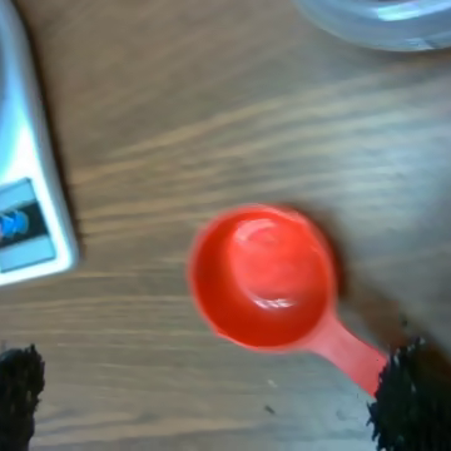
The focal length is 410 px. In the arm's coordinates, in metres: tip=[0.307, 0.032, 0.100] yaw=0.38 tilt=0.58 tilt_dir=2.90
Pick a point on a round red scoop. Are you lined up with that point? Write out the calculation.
Round red scoop: pixel (263, 282)
Going straight down, the gripper lands at: (313, 286)
Offset right in the image ≈ -0.023 m
Offset up in the image ≈ -0.001 m
Image right, in the arm's axes = (cos(yaw), sin(yaw)) = (cos(0.38), sin(0.38)) = (0.929, 0.371)
Image up, in the arm's axes = (-sin(yaw), cos(yaw)) = (-0.371, 0.929)
Move = offset right × image right + offset up × image up = -0.023 × (0.929, 0.371) + (-0.001) × (-0.371, 0.929) = (-0.021, -0.009) m
Goal = tip + move = (0.307, 0.032) + (-0.021, -0.009) = (0.286, 0.023) m
Distance to move = √((-0.021)² + (-0.009)²) = 0.023 m
Lined up (within 0.02 m)? 0.023 ≥ 0.02, so no
